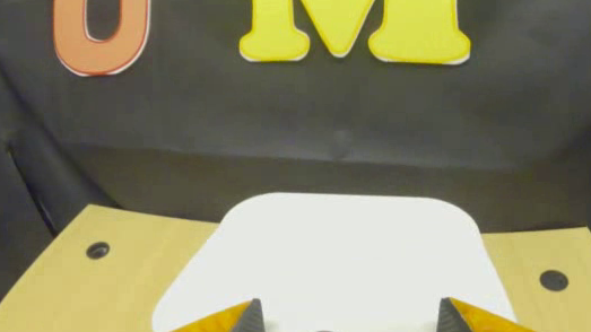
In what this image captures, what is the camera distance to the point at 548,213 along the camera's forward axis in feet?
1.71

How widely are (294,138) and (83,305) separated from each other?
18.32 inches

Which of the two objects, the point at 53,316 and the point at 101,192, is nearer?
the point at 53,316

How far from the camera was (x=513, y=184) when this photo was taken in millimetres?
511

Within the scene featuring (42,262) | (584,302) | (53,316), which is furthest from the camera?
(42,262)

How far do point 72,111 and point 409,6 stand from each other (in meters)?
0.64

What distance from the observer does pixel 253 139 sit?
0.59 meters

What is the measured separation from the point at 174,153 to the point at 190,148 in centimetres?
3.6

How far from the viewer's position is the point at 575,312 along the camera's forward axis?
1.215 ft

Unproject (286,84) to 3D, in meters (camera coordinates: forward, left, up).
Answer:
(0.527, 0.015, 0.135)

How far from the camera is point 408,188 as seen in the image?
56.3 cm

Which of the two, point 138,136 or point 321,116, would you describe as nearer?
point 321,116

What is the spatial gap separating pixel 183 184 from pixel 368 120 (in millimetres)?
362

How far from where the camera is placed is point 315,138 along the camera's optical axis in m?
0.56

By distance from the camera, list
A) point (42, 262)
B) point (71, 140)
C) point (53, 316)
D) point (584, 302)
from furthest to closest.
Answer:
point (71, 140)
point (42, 262)
point (53, 316)
point (584, 302)

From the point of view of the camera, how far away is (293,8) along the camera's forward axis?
469 millimetres

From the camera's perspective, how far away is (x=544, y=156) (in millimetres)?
474

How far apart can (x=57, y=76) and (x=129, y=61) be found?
0.20 m

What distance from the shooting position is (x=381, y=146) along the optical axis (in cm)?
54.0

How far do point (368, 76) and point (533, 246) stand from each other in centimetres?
41.7

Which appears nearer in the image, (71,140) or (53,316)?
(53,316)

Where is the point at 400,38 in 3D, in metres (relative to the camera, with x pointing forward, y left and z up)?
(0.454, -0.135, 0.194)

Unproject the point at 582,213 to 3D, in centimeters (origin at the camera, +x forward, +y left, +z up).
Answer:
(50.4, -49.9, -9.3)
